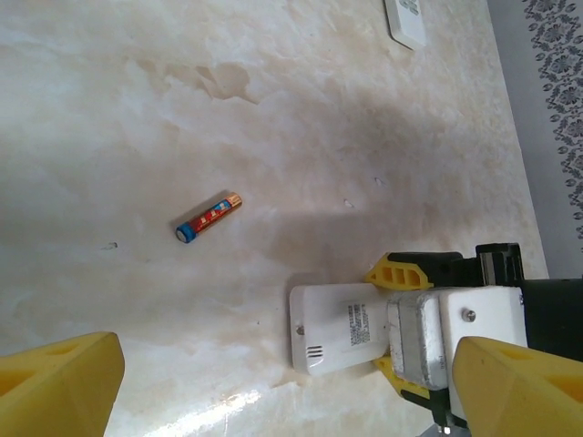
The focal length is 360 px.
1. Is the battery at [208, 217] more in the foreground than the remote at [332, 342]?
yes
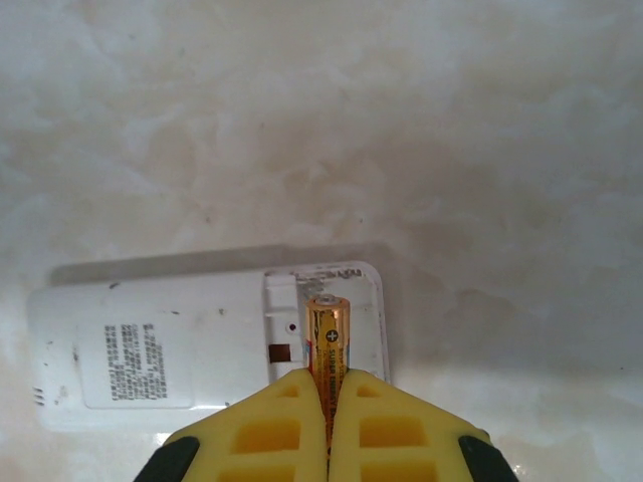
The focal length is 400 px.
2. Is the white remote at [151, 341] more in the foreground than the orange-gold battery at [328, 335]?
no
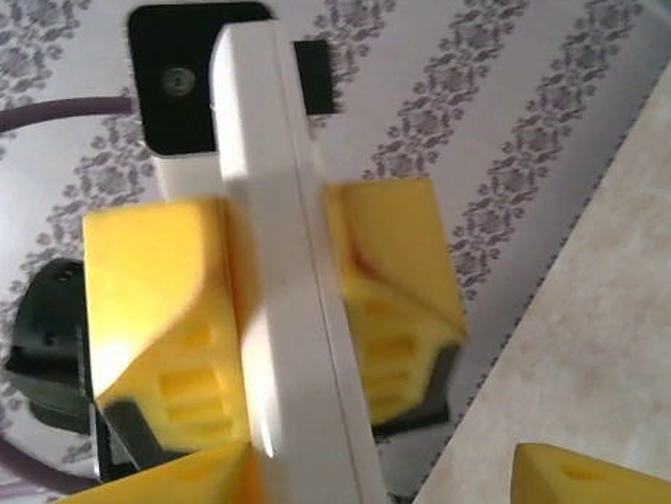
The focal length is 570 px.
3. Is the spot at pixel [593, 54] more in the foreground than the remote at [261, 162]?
no
